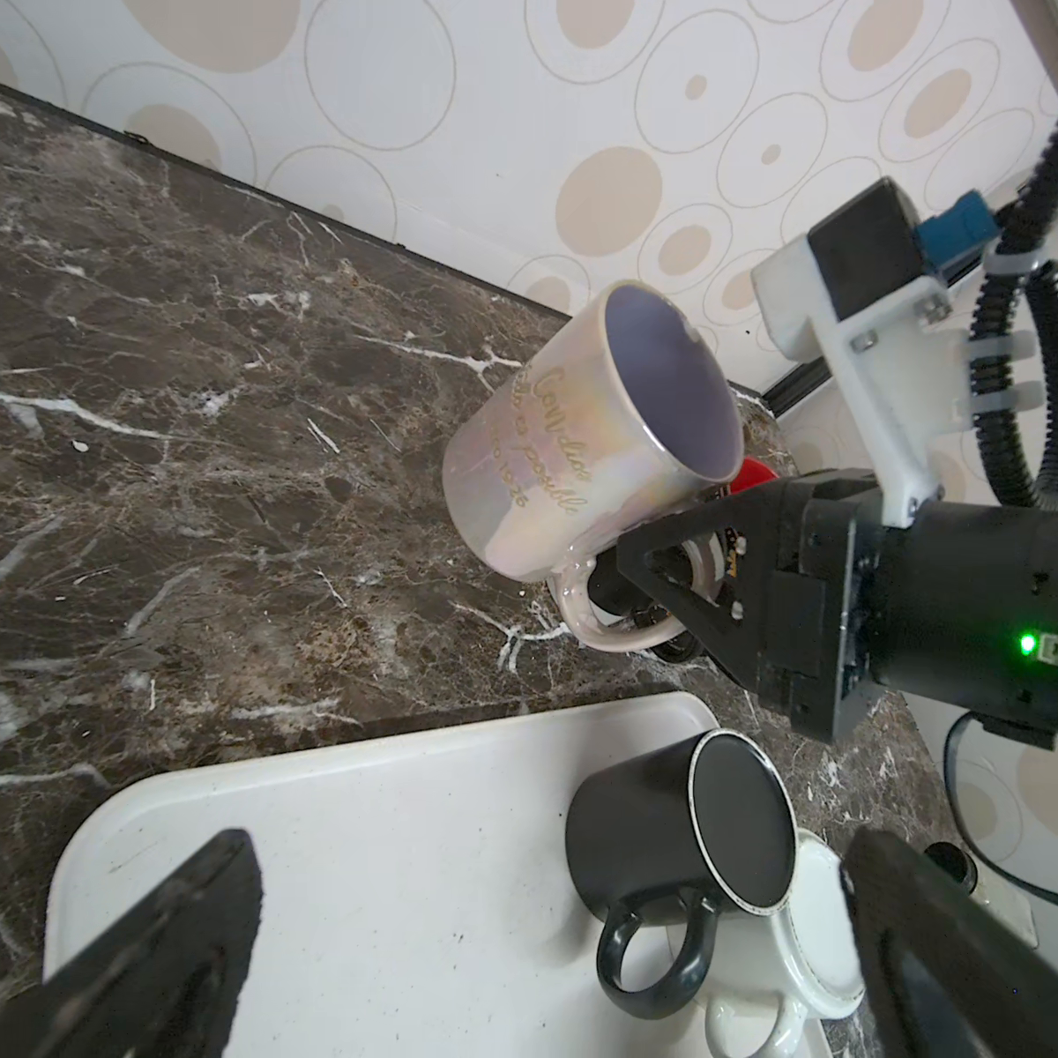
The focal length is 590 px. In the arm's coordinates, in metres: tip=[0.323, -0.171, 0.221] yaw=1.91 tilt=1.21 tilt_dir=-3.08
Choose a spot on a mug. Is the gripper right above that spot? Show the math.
Mug: at (570, 460)
Where the gripper would land: (237, 962)
Offset right in the image: about 0.041 m
Offset up in the image: about 0.140 m
Image right, in the arm's axes = (cos(yaw), sin(yaw)) = (cos(1.91), sin(1.91)) = (-0.333, 0.943)
Image up, in the arm's axes = (-sin(yaw), cos(yaw)) = (-0.943, -0.333)
Move = offset right * image right + offset up * image up = 0.041 * (-0.333, 0.943) + 0.140 * (-0.943, -0.333) = (-0.146, -0.008) m
Goal = tip + move = (0.323, -0.171) + (-0.146, -0.008) = (0.177, -0.179) m
Length of the move = sqrt((-0.146)^2 + (-0.008)^2) = 0.146 m
Lined up (within 0.02 m)? 0.146 >= 0.02, so no
